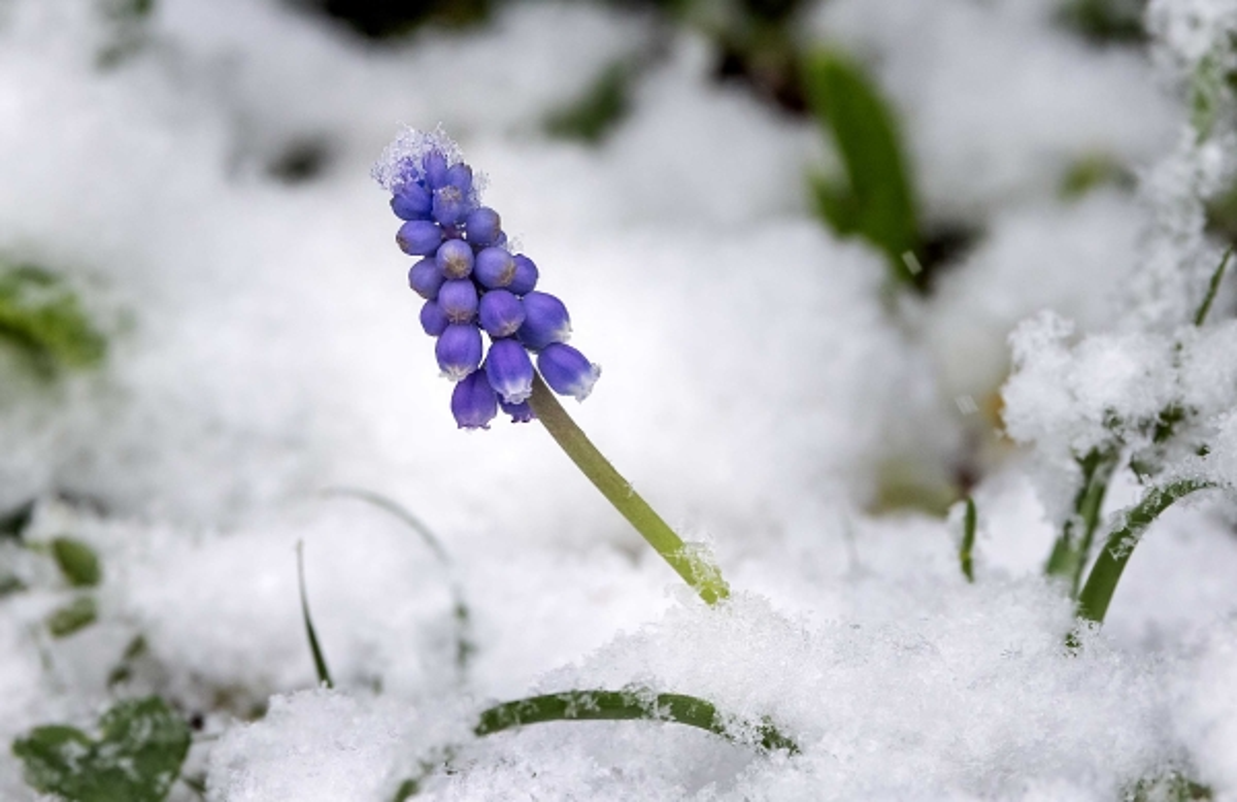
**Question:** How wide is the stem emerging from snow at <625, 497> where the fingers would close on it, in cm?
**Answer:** 0.3 centimetres

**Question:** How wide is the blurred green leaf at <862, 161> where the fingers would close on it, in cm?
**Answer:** 1.6 centimetres

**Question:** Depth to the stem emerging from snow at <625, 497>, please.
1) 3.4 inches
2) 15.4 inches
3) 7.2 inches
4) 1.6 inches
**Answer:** 3)

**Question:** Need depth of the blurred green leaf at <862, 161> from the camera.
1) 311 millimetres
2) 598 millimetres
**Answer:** 1)

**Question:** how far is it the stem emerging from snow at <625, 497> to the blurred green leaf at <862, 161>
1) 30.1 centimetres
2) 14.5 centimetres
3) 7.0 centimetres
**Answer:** 2)

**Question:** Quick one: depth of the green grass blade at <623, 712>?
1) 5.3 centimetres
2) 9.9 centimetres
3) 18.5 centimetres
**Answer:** 3)

